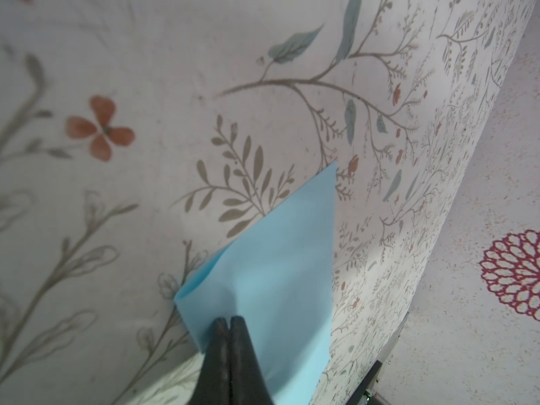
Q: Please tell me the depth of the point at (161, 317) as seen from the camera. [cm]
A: 7.0
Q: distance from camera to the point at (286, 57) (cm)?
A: 7.7
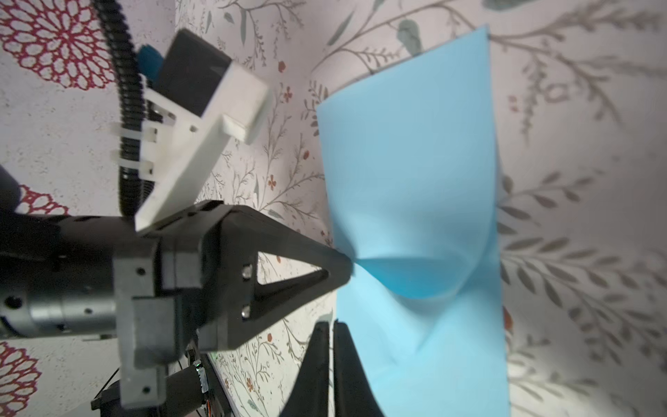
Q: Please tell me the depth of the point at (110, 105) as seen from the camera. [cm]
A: 48.9
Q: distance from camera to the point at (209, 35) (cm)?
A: 33.5
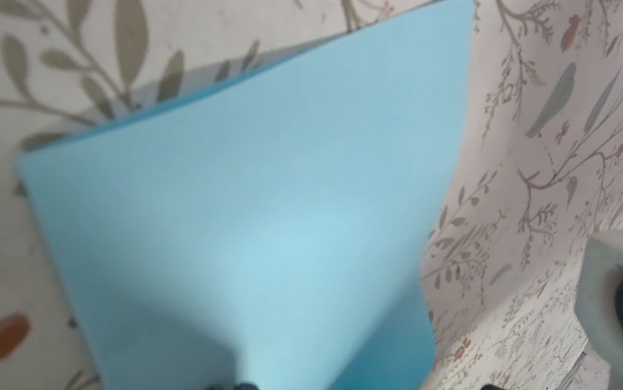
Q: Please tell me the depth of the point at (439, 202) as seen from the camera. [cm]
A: 13.8
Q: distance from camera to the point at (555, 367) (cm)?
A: 51.2
